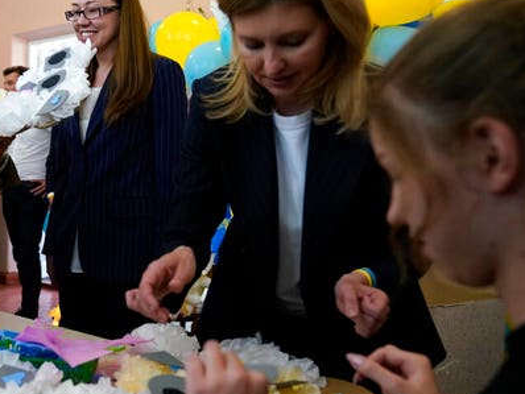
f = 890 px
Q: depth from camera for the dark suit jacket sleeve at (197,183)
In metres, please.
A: 1.82 meters.
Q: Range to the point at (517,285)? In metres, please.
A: 1.13 meters.
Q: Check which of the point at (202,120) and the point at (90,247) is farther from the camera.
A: The point at (90,247).
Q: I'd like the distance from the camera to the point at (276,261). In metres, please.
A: 1.72 meters.
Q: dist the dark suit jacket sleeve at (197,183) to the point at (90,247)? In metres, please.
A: 0.47 meters.
